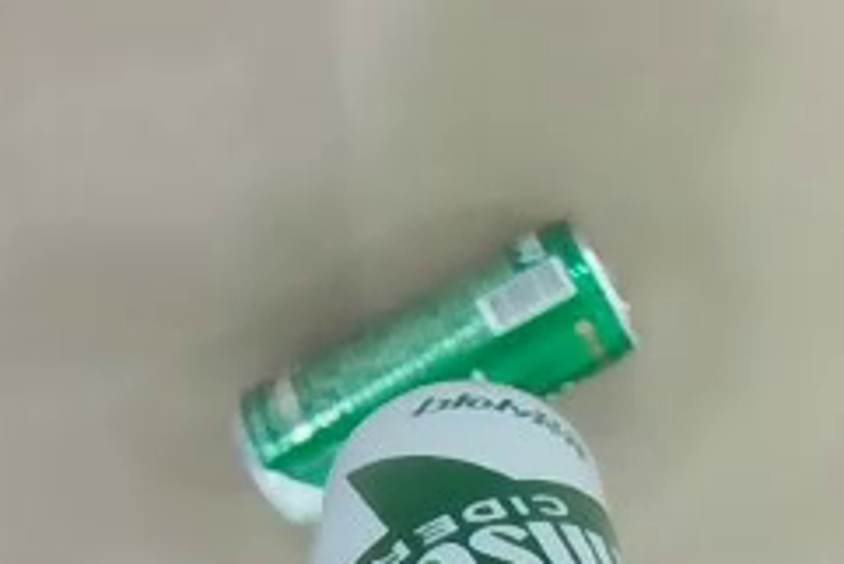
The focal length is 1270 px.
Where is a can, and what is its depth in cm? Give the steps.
Location: (541, 317)
Edge pixels: (253, 477), (607, 277)
Span in pixels = √((607 - 253)² + (477 - 277)²) = 407 px
Real span ≈ 13.6 cm
Distance from the camera = focal length × real span / span in pixels = 1270 × 13.6 / 407 = 42.4 cm
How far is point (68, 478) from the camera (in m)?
0.449
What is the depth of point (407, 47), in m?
0.415
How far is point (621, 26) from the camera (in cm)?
41.8
